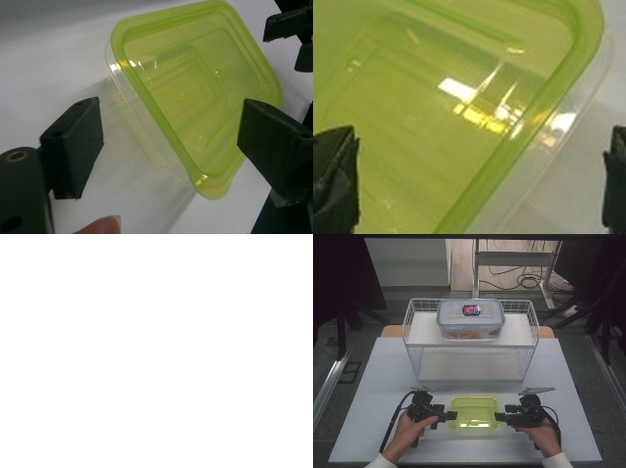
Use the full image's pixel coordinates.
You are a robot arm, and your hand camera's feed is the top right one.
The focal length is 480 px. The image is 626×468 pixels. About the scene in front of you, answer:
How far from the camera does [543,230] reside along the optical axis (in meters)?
0.164

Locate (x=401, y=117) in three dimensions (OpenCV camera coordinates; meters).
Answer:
(-0.030, 0.000, 0.208)

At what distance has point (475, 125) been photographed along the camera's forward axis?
19.2 centimetres

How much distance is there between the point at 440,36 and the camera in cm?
22.1

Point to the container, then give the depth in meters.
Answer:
(395, 80), 0.218 meters

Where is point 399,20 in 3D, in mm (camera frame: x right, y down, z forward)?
(-35, -47, 234)

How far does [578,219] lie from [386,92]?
0.104 m

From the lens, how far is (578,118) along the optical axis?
17.9cm

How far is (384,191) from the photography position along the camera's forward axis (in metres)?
0.193

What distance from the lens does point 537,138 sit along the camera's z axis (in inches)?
7.09

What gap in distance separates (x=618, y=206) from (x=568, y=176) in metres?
0.075

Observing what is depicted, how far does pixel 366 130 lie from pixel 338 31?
0.216ft

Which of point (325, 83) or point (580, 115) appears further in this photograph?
point (325, 83)

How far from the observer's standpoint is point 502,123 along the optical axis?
18.8 centimetres

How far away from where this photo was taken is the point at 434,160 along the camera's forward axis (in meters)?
0.192

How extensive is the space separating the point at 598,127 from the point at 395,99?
9.0 cm
